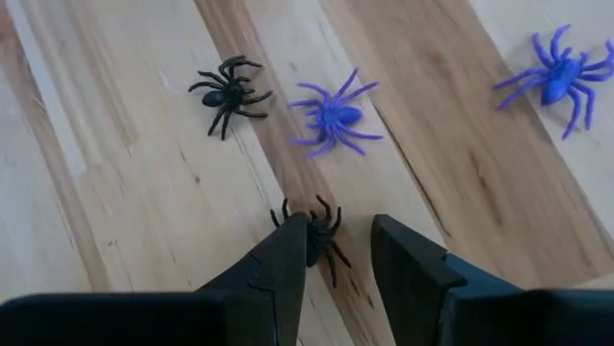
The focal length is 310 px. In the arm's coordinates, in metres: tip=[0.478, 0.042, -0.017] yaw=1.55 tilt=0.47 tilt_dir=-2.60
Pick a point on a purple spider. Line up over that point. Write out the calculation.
Purple spider: at (333, 115)
Where the gripper would land: (342, 226)
Offset right in the picture ≈ -0.001 m
Offset up in the picture ≈ 0.036 m
Picture right, in the arm's axes = (cos(yaw), sin(yaw)) = (cos(1.55), sin(1.55)) = (0.021, 1.000)
Picture up, in the arm's axes = (-sin(yaw), cos(yaw)) = (-1.000, 0.021)
Move = offset right × picture right + offset up × picture up = -0.001 × (0.021, 1.000) + 0.036 × (-1.000, 0.021) = (-0.036, 0.000) m
Goal = tip + move = (0.478, 0.042) + (-0.036, 0.000) = (0.442, 0.042) m
Distance to move = √((-0.036)² + 0.000²) = 0.036 m
Lined up to begin with (within 0.02 m)? 0.036 ≥ 0.02, so no
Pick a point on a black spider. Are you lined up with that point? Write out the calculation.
Black spider: at (317, 235)
Where the gripper would land: (342, 226)
Offset right in the picture ≈ -0.006 m
Offset up in the picture ≈ -0.001 m
Picture right, in the arm's axes = (cos(yaw), sin(yaw)) = (cos(1.55), sin(1.55)) = (0.021, 1.000)
Picture up, in the arm's axes = (-sin(yaw), cos(yaw)) = (-1.000, 0.021)
Move = offset right × picture right + offset up × picture up = -0.006 × (0.021, 1.000) + (-0.001) × (-1.000, 0.021) = (0.001, -0.006) m
Goal = tip + move = (0.478, 0.042) + (0.001, -0.006) = (0.479, 0.036) m
Distance to move = √(0.001² + (-0.006)²) = 0.006 m
Lined up (within 0.02 m)? 0.006 < 0.02, so yes
